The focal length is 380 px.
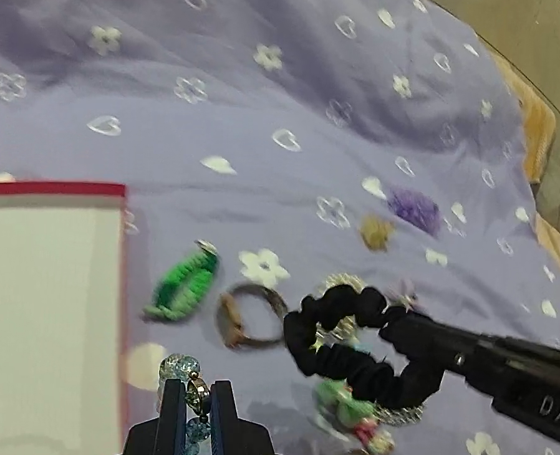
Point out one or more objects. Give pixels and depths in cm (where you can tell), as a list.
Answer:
- bright green braided band (183, 287)
- shallow cardboard tray (123, 283): 25.9 cm
- black fabric scrunchie (350, 346)

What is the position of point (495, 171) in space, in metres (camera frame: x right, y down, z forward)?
(0.491, -0.144, 0.770)

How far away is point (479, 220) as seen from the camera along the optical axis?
0.710m

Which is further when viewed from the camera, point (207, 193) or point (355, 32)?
point (355, 32)

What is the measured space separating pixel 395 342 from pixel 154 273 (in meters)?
0.200

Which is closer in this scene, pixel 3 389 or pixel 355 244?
pixel 3 389

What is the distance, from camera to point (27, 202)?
309 mm

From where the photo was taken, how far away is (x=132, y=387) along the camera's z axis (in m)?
0.213

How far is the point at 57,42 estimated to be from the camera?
15.67 inches

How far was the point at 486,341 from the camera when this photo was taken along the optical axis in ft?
0.498

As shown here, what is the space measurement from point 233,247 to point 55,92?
313 millimetres

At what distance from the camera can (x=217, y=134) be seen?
1.572ft

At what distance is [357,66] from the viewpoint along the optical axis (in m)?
0.600

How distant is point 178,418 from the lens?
0.087 meters

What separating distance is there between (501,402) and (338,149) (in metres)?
0.493

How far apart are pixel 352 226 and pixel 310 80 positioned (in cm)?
27.5

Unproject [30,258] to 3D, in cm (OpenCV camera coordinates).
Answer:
(-20.2, 2.0, 26.8)

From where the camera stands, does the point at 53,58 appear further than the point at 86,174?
Yes
